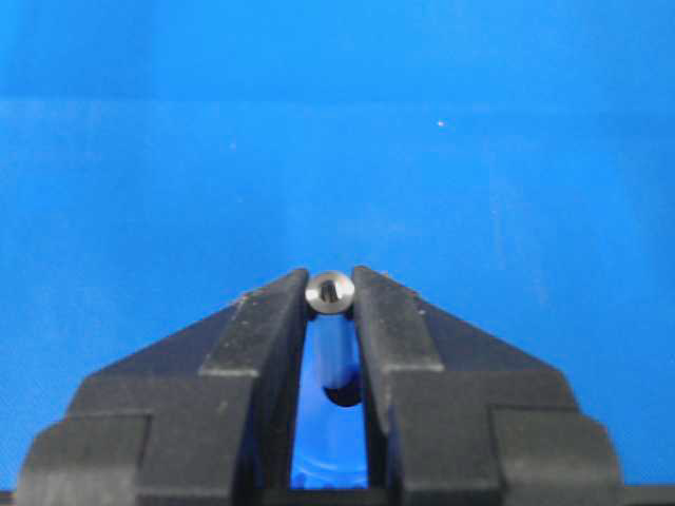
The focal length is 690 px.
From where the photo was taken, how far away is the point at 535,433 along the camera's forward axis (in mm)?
75

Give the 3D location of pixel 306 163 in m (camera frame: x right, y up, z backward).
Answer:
(-0.011, 0.041, -0.287)

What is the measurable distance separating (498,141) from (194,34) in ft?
0.489

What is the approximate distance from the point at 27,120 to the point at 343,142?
0.135 m

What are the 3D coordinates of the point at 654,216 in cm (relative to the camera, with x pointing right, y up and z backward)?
(13.1, 1.9, -27.9)

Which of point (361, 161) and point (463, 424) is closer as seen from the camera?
point (463, 424)

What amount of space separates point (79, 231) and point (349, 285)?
0.154m

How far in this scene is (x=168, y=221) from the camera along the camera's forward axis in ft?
0.889

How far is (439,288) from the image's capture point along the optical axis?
10.25 inches

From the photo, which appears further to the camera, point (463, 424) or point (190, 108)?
point (190, 108)

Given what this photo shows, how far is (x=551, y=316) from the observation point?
10.07 inches

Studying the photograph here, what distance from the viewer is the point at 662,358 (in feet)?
0.817

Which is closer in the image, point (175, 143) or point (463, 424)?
point (463, 424)

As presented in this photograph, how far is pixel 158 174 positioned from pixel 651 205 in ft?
0.666

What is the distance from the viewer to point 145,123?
0.295m

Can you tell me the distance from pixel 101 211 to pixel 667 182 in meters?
0.233

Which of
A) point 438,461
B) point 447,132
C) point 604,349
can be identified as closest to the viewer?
point 438,461

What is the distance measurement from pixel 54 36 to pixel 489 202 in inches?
8.40

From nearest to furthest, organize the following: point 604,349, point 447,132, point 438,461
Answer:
point 438,461 < point 604,349 < point 447,132

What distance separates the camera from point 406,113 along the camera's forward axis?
30.2 centimetres

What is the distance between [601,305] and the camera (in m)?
0.259

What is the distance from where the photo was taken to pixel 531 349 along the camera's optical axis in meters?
0.249

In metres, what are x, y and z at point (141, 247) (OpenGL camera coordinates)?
(-0.074, 0.006, -0.265)
